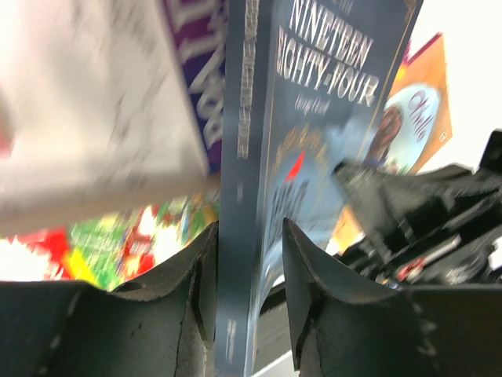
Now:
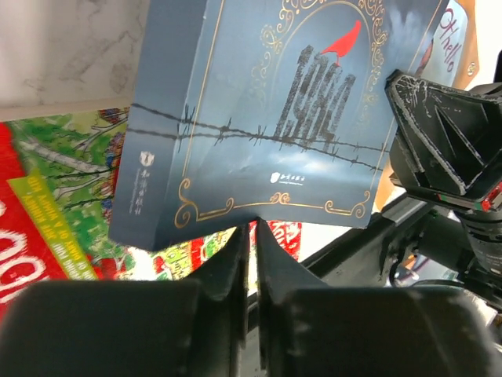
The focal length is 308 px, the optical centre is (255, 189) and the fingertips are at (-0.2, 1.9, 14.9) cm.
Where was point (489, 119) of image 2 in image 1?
[433, 204]
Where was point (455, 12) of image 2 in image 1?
[427, 92]
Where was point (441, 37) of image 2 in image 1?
[411, 114]
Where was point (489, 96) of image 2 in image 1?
[428, 189]
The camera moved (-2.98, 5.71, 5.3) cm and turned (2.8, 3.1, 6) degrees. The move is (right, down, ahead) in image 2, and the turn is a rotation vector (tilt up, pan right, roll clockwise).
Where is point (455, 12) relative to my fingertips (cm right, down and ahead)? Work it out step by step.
Same point in image 1: (427, 92)
Lens distortion: small
Without the rotation = (427, 92) rotated by (-2.8, -3.1, -6) degrees = (394, 95)
Disparity in y = 95 - 12 = 83 px
Pixels from centre = 95 - 189 = -94 px
Depth = (focal length × move down - pixels from centre × move ahead) / disparity = (308 × 5.71 - (-94) × 5.3) / 83 = (1758.68 - (-498.2)) / 83 = 2256.88 / 83 = 27.2 cm
Right of the camera ≈ 17.9 cm
Down from the camera ≈ -15.9 cm
From the fingertips = (right, down, depth) - fingertips = (17.9, -15.9, 27.2) - (-0.2, 1.9, 14.9) = (18.1, -17.8, 12.3) cm
Between the fingers? no
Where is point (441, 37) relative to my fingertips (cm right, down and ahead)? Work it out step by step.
Same point in image 1: (411, 114)
Lens distortion: small
Without the rotation = (411, 114) rotated by (-2.8, -3.1, -6) degrees = (381, 117)
Disparity in y = 117 - 37 = 80 px
Pixels from centre = 117 - 189 = -72 px
Depth = (focal length × move down - pixels from centre × move ahead) / disparity = (308 × 5.71 - (-72) × 5.3) / 80 = (1758.68 - (-381.6)) / 80 = 2140.28 / 80 = 26.8 cm
Right of the camera ≈ 16.5 cm
Down from the camera ≈ -13.4 cm
From the fingertips = (right, down, depth) - fingertips = (16.5, -13.4, 26.8) - (-0.2, 1.9, 14.9) = (16.7, -15.3, 11.9) cm
Between the fingers? no
